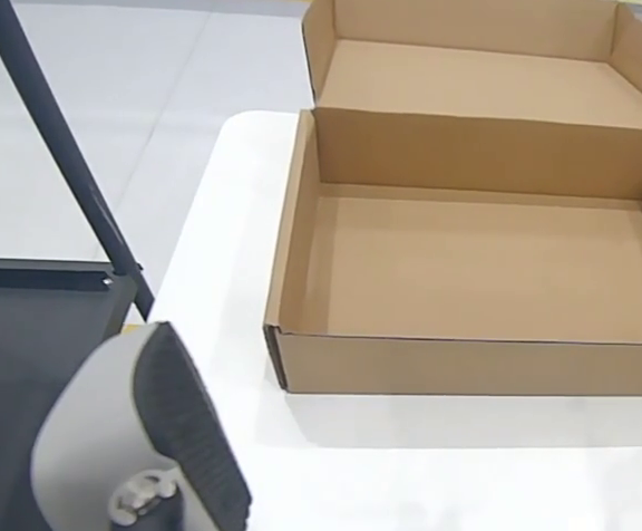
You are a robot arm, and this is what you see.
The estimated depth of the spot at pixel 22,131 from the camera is 1526 mm.
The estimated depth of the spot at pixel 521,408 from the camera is 318 mm.
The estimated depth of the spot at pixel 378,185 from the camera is 469 mm.
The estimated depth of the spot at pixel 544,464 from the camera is 292 mm.
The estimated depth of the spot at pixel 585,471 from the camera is 286 mm.
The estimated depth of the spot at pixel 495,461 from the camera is 296 mm.
